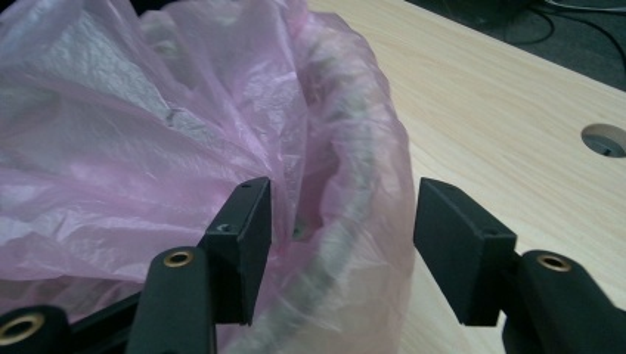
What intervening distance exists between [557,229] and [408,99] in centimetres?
22.0

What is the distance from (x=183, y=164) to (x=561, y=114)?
0.418 meters

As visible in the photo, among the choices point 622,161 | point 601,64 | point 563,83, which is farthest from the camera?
point 601,64

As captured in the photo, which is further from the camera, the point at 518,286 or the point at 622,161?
the point at 622,161

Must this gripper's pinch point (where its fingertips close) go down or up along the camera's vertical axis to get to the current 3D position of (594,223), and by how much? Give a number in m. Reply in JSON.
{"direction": "down", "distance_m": 0.034}

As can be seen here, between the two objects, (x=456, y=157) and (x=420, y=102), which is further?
(x=420, y=102)

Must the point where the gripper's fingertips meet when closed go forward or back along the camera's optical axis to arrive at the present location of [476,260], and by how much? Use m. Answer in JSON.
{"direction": "back", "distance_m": 0.041}

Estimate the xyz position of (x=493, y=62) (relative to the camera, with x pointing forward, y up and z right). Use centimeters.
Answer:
(43.8, 15.9, 25.1)

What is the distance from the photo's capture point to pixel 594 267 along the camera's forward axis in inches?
10.82

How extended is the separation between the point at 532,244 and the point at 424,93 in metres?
0.222

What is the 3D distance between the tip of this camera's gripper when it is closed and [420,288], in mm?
213

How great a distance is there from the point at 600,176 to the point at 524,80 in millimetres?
154

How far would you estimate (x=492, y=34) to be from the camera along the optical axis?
1429 millimetres

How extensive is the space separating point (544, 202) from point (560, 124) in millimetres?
114

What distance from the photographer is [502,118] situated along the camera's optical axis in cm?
38.1

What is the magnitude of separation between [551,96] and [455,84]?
0.111 m

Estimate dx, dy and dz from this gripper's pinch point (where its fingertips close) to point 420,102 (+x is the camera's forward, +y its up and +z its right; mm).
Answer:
(301, 106, 131)

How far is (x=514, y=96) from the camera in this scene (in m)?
0.397

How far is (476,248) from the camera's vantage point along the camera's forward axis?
0.071 meters

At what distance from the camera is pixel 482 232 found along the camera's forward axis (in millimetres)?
70

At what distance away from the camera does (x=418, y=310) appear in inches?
10.81

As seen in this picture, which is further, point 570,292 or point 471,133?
point 471,133

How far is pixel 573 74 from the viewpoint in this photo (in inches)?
15.99

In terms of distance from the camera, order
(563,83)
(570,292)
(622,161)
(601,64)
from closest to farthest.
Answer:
1. (570,292)
2. (622,161)
3. (563,83)
4. (601,64)

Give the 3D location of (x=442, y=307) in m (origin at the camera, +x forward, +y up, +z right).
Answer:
(0.273, -0.111, 0.112)

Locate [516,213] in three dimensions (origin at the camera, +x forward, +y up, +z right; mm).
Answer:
(312, -34, 200)

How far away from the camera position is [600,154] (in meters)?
0.339
